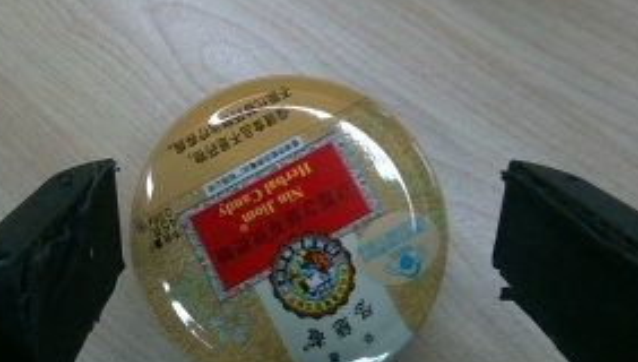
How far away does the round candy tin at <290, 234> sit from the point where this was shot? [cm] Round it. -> Maybe 11 cm.
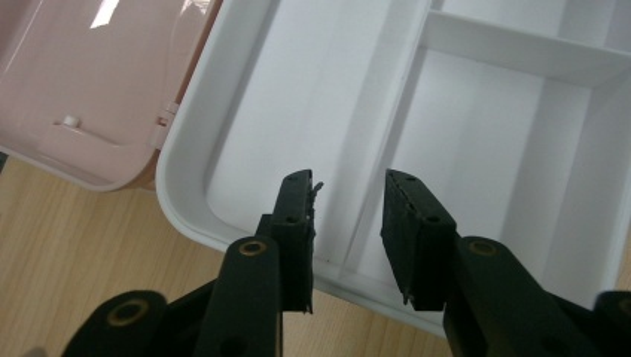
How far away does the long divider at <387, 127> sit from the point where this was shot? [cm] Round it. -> Maybe 14 cm.
